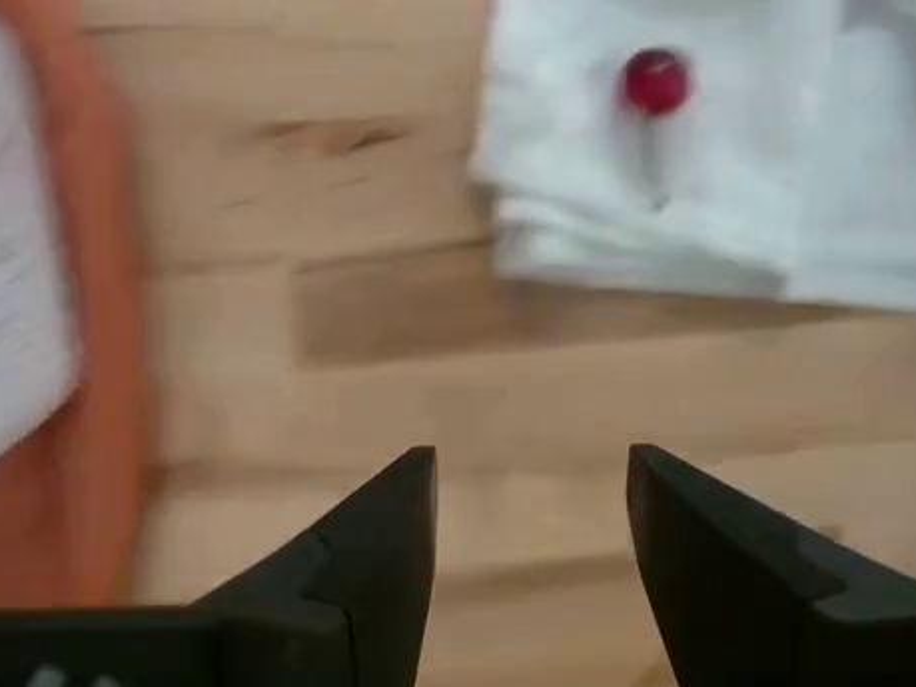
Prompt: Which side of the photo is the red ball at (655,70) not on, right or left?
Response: left

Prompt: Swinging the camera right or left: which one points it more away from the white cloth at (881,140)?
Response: left

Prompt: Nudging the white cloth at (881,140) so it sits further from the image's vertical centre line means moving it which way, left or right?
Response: right

